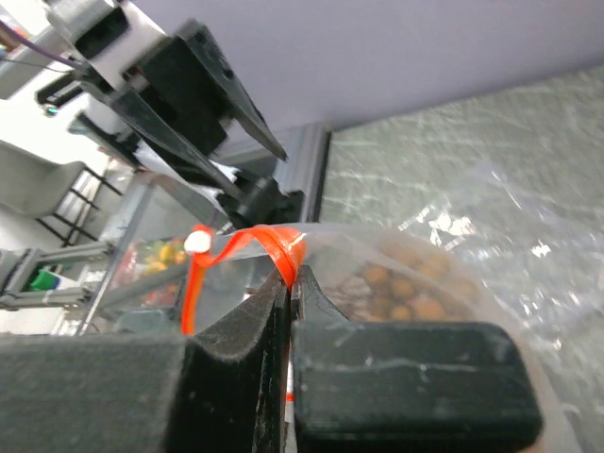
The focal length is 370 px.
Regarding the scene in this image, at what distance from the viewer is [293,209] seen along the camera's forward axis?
0.670 meters

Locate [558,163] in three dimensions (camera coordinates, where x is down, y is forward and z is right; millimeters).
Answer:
(-85, 519, 352)

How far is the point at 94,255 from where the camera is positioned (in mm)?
852

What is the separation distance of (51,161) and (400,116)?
7.943 feet

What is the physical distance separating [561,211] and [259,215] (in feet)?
1.350

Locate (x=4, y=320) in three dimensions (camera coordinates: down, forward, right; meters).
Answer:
(0.349, 1.328, -1.103)

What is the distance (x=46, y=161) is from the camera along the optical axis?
7.518 feet

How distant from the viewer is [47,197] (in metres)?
2.090

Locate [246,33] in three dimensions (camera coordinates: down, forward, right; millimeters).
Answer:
(-343, 665, -112)

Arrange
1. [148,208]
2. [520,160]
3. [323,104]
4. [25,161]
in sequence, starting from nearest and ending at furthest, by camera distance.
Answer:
[520,160] → [323,104] → [148,208] → [25,161]

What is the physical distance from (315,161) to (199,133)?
16.59 inches

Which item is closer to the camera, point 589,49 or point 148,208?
point 589,49

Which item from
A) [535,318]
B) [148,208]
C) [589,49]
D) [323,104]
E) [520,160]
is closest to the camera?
[535,318]

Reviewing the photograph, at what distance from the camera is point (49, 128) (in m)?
2.463

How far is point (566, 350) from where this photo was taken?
39.2 centimetres

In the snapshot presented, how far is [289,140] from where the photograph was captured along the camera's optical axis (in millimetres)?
816

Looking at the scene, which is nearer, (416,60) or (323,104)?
(416,60)

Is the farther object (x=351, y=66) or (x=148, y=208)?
(x=148, y=208)

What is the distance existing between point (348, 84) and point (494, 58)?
0.257m

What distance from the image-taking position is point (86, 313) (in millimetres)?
779

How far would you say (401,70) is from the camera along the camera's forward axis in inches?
26.62

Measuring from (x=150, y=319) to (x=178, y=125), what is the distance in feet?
1.752

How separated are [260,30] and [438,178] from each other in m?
0.405
